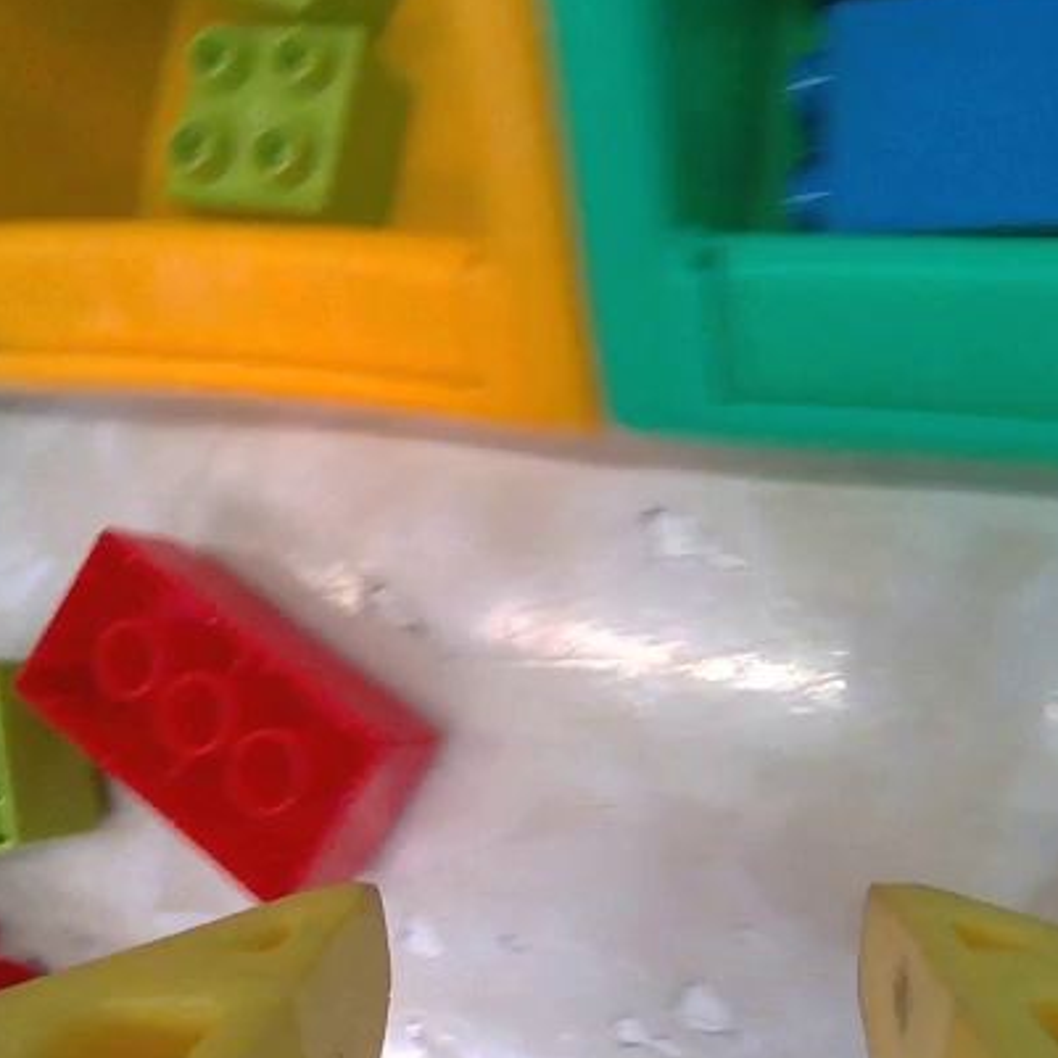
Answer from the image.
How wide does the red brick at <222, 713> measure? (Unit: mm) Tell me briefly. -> I'd put it at 36 mm.
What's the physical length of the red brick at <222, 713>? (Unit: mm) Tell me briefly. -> Around 67 mm, longest side.
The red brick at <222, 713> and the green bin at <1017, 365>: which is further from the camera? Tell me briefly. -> The more distant is the red brick.
